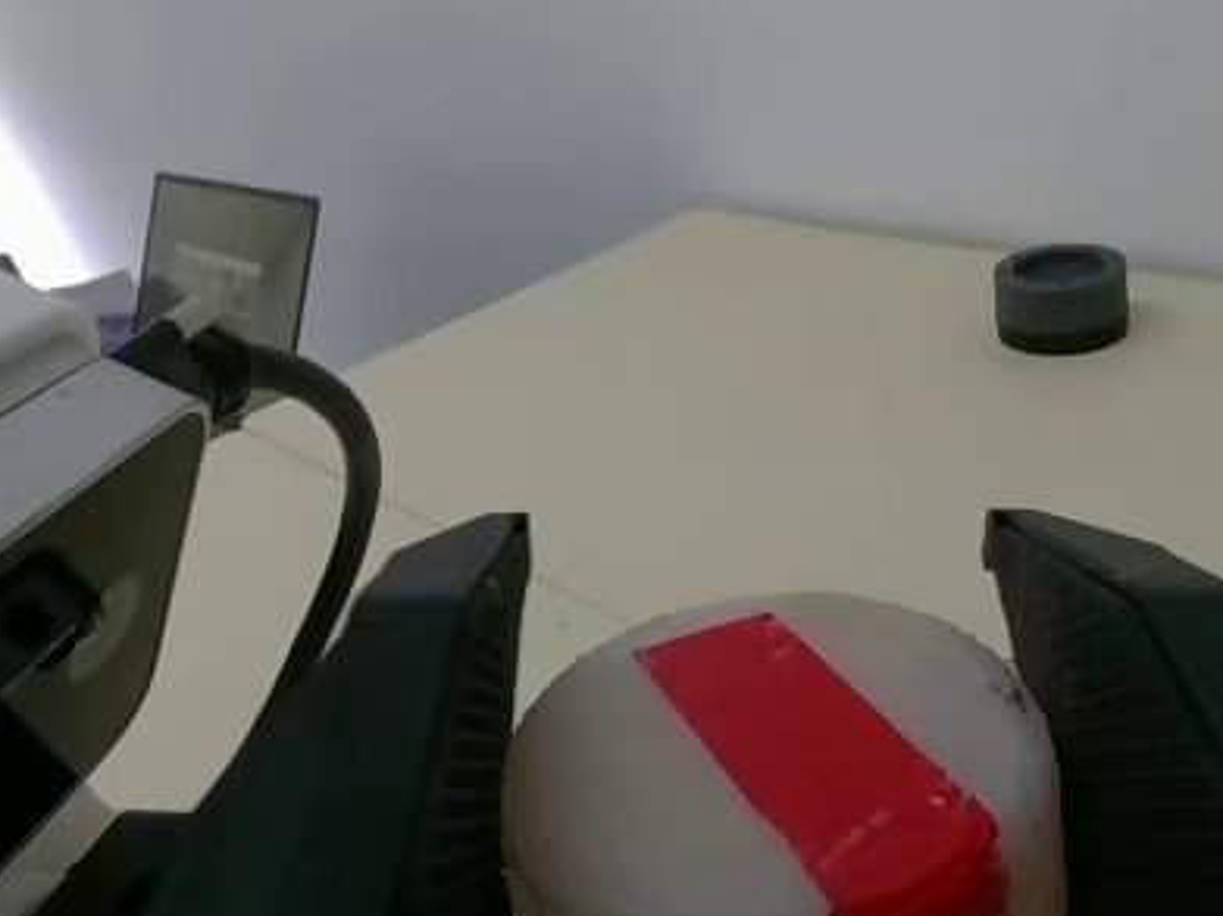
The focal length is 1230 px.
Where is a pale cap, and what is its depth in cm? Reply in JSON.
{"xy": [777, 858], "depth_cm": 7.3}
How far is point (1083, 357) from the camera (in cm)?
58.4
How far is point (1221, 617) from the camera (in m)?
0.074
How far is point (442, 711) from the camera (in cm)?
7.2
